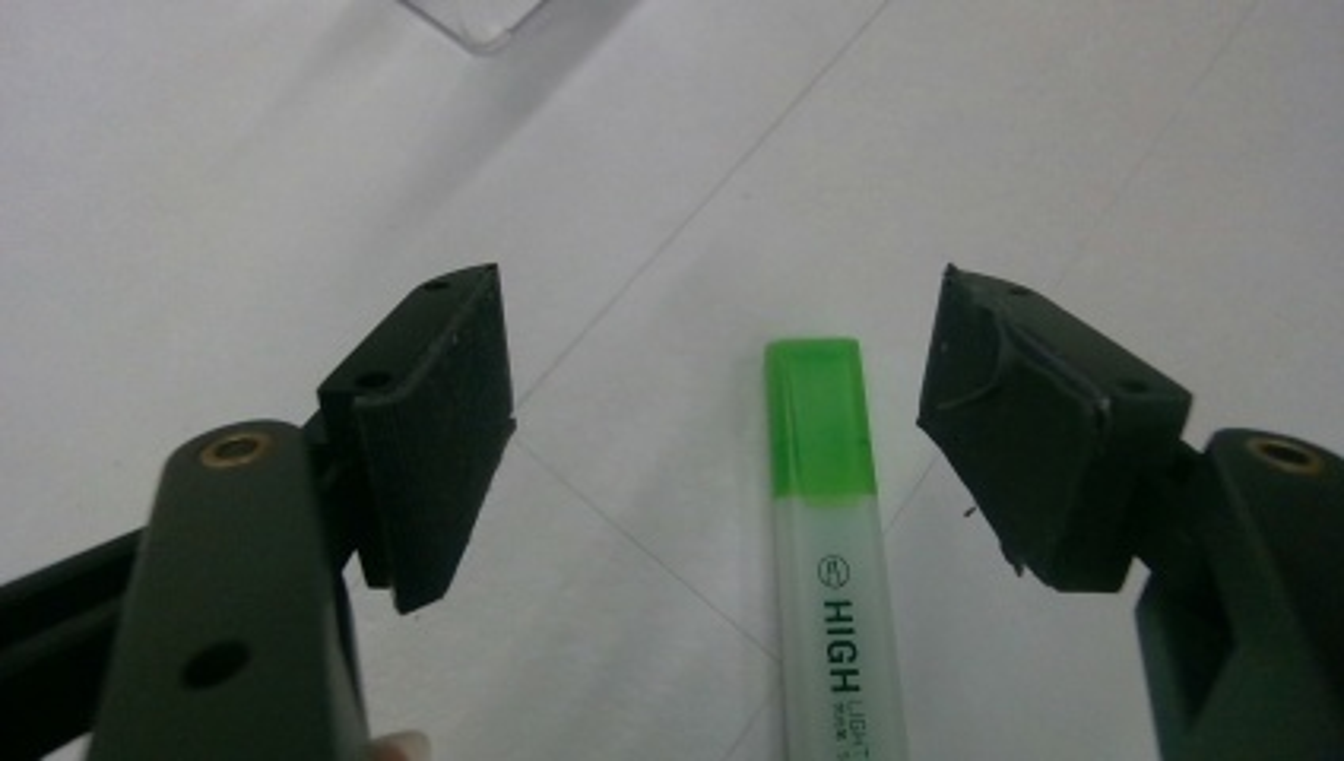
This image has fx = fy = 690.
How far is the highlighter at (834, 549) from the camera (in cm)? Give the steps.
Actual span ≈ 2.4 cm
Endpoints: (776, 553), (884, 547)
Span in the image = sqrt((884 - 776)^2 + (553 - 547)^2) = 108 px
Distance from the camera = focal length * actual span / span in the image = 690 * 2.4 / 108 = 15.3 cm
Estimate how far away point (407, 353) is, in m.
0.083
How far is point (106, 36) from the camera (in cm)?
22.2
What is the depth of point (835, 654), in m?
0.148
